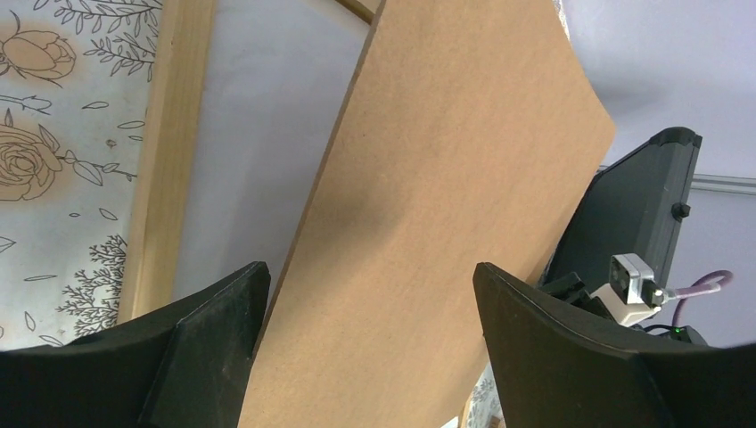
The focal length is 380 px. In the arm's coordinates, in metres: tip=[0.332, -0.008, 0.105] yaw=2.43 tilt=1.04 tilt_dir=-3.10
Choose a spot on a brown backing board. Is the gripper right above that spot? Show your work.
Brown backing board: pixel (473, 131)
Spot straight below the gripper: (352, 259)
Error right in the picture ~ 0.066 m
Error up in the picture ~ 0.050 m
Picture right, in the arm's axes = (cos(yaw), sin(yaw)) = (cos(2.43), sin(2.43)) = (-0.757, 0.653)
Picture up, in the arm's axes = (-sin(yaw), cos(yaw)) = (-0.653, -0.757)
Move = error right * picture right + error up * picture up = 0.066 * (-0.757, 0.653) + 0.050 * (-0.653, -0.757) = (-0.083, 0.005) m
Goal = tip + move = (0.332, -0.008) + (-0.083, 0.005) = (0.249, -0.003) m
Length of the move = sqrt((-0.083)**2 + 0.005**2) = 0.083 m
Lined up (within 0.02 m)? 0.083 >= 0.02, so no
